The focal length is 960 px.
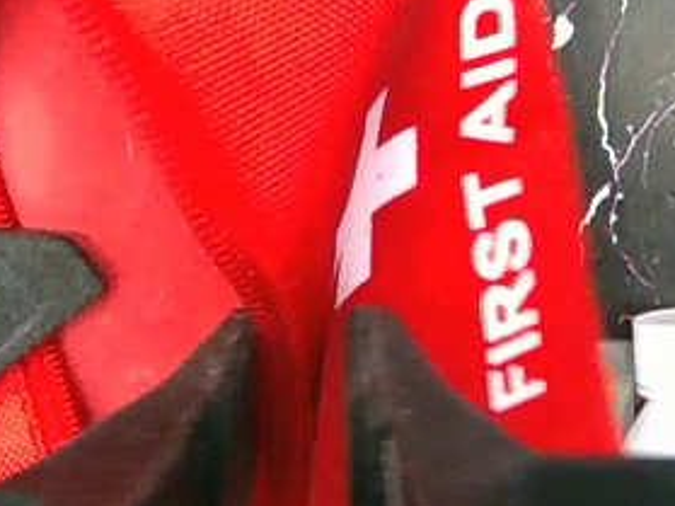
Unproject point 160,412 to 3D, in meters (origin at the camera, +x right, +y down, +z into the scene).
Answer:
(-0.018, 0.016, 0.099)

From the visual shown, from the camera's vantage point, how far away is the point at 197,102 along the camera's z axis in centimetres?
12.6

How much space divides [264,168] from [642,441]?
151mm

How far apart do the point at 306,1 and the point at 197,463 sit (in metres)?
0.072

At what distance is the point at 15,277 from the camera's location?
161 mm

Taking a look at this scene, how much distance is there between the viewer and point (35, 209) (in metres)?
0.163

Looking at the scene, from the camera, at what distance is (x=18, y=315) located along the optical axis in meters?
0.162

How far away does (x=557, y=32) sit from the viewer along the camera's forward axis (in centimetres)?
26.5

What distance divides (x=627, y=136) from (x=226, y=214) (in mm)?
166

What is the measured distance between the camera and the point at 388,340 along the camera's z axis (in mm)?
125

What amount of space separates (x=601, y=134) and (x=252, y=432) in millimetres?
164

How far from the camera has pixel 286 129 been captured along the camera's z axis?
0.134 m

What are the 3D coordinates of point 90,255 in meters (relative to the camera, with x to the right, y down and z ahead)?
(-0.043, 0.000, 0.167)

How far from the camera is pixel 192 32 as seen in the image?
0.126m

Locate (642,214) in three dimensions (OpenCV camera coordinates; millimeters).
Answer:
(84, -11, 262)

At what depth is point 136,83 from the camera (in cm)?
12.0

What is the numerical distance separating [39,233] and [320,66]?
6.0 centimetres
